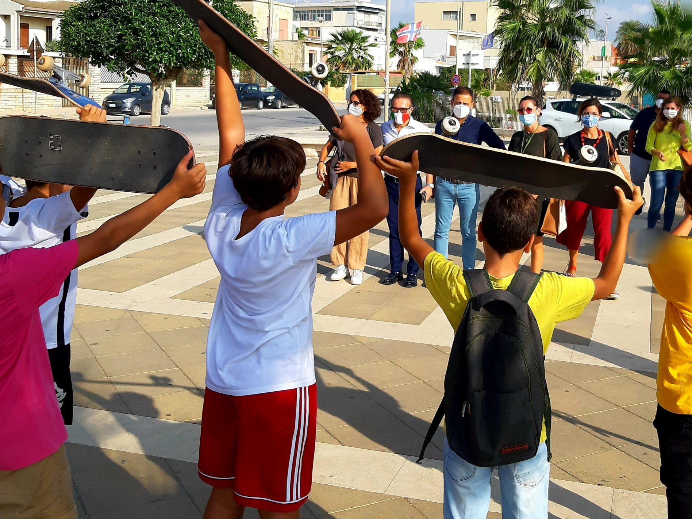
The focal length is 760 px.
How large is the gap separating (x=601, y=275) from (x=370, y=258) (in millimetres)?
6122

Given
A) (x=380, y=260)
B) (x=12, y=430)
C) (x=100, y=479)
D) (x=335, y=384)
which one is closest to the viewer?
(x=12, y=430)

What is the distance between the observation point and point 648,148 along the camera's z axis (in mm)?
9171

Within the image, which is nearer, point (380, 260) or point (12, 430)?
point (12, 430)

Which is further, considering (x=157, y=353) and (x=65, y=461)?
(x=157, y=353)

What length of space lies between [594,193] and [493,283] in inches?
16.5

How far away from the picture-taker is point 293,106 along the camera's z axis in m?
46.7

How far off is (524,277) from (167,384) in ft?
9.96

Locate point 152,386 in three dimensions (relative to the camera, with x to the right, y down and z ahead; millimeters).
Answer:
(-1211, 793, 4747)

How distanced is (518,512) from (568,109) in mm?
23339

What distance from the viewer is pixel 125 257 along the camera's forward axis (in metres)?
8.21

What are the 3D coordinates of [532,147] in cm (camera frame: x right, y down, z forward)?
(167, -100, 686)

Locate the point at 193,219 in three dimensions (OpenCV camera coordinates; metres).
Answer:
(-2.14, -0.56, 10.57)

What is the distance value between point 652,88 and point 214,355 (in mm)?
22491

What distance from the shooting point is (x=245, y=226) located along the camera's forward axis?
2.35 m

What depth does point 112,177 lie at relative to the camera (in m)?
2.18

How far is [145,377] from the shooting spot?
16.0ft

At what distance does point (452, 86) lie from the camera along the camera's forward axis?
32331 mm

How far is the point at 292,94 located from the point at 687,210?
152cm

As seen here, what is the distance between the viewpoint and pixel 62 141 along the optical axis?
2.21 meters

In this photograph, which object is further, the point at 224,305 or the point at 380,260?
the point at 380,260

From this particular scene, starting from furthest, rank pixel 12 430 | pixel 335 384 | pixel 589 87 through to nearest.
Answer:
pixel 589 87 > pixel 335 384 > pixel 12 430

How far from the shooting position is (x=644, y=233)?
8.90ft
